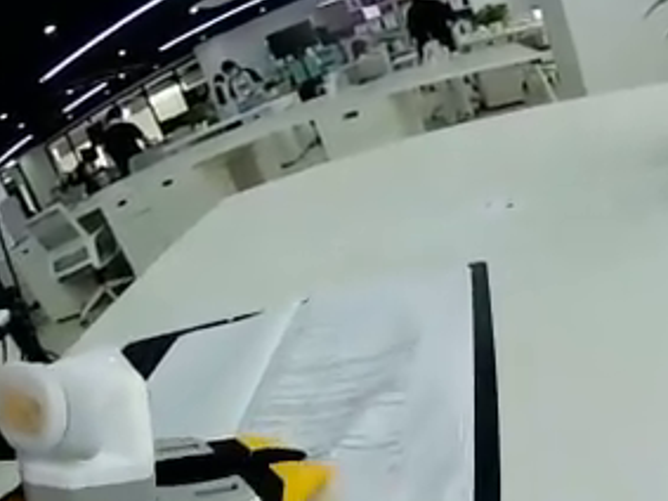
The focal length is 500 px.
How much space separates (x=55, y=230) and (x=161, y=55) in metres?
3.547

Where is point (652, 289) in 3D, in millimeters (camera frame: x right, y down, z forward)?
(262, 24, 350)

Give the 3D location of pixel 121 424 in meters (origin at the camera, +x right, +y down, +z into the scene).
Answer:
(-0.093, 0.073, 0.193)

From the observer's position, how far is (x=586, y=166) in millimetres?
635

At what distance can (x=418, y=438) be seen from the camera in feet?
0.960

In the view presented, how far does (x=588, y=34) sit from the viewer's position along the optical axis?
2.311 m

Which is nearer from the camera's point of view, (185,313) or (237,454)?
(237,454)

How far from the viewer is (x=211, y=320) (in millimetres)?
617

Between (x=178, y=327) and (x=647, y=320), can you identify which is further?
(x=178, y=327)

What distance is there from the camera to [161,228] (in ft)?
9.281

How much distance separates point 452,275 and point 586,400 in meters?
0.218

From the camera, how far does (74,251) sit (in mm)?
3055

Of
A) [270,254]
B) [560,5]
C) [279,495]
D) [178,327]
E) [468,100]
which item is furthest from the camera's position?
[468,100]

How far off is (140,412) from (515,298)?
32.7cm

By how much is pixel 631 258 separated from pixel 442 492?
0.294 m

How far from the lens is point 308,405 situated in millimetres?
368

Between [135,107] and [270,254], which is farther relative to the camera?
[135,107]

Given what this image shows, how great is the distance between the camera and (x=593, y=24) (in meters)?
2.285

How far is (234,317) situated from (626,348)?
1.437 ft

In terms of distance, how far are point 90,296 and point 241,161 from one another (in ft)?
4.721

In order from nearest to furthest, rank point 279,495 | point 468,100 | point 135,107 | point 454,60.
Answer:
point 279,495 → point 454,60 → point 468,100 → point 135,107

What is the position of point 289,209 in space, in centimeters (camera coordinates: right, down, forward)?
(-8.6, -8.1, 96.0)

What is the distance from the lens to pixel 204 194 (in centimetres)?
283.4
